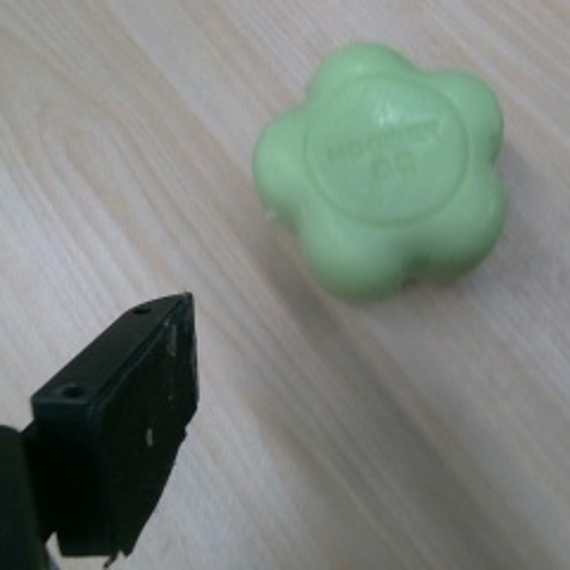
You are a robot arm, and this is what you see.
Q: open gripper how much for the flower-shaped soap, in centimeters? Answer in a sentence.
A: In reality, the flower-shaped soap is 5.7 cm wide.
Q: From where this photo was taken, how far away is the flower-shaped soap, in centimeters? Answer in a sentence.
A: The flower-shaped soap appears at a camera distance of 11.8 cm.
